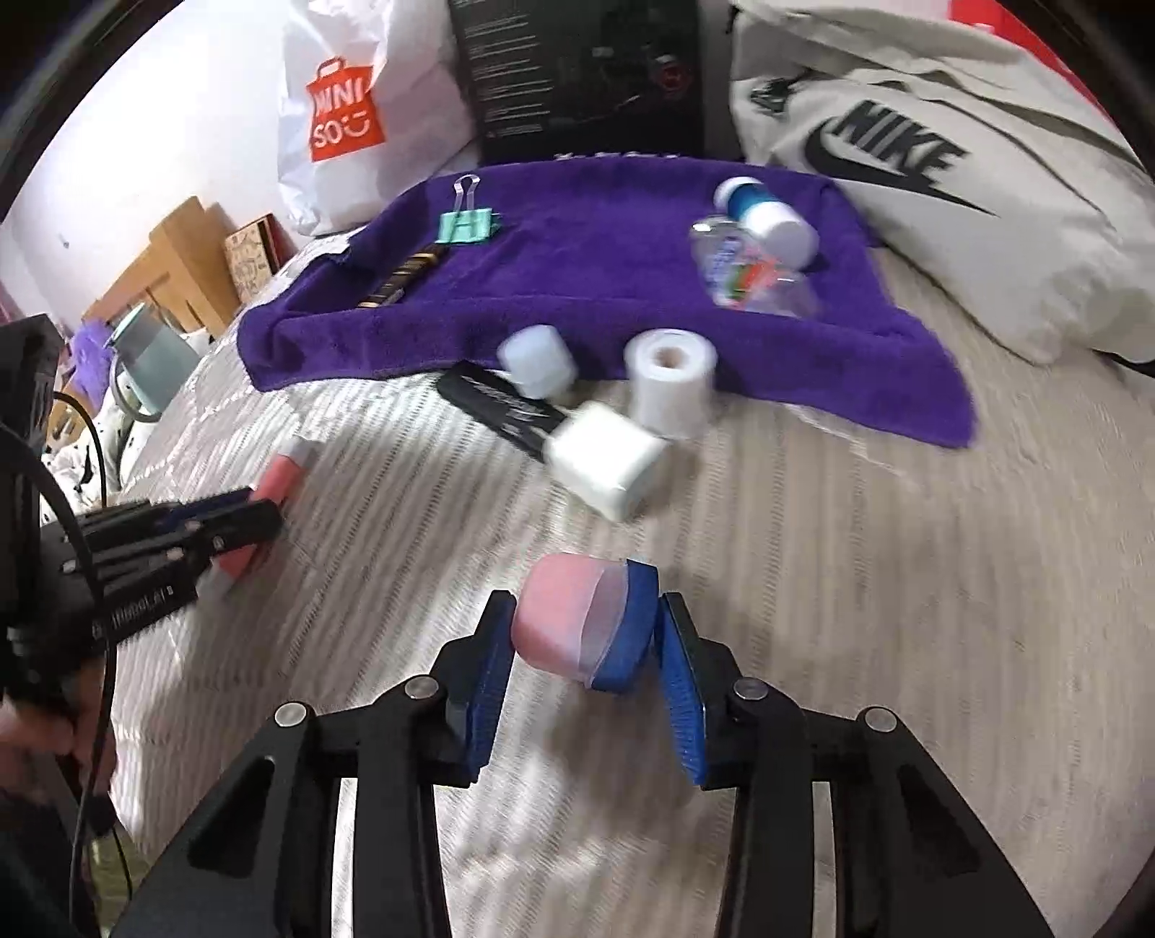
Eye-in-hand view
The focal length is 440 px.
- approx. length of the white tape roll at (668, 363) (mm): 41
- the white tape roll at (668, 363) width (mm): 29
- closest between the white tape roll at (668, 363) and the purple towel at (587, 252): white tape roll
